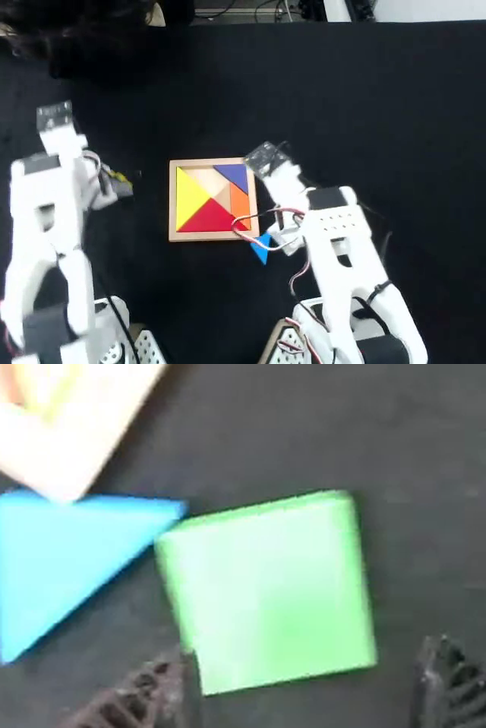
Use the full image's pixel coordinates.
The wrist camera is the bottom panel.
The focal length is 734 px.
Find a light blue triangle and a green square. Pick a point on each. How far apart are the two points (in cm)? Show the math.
Light blue triangle: pixel (55, 565), depth ≈ 13.7 cm
Green square: pixel (266, 589), depth ≈ 14.1 cm
Difference in the image plane ≈ 4.0 cm
Depth difference = 14.1 − 13.7 = 0.4 cm
Straight-line distance = √(difference in the image plane² + depth difference²) = √(4.0² + 0.4²) = 4.0 cm
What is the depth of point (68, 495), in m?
0.134
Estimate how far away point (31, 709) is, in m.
0.156
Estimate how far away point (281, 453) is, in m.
0.139
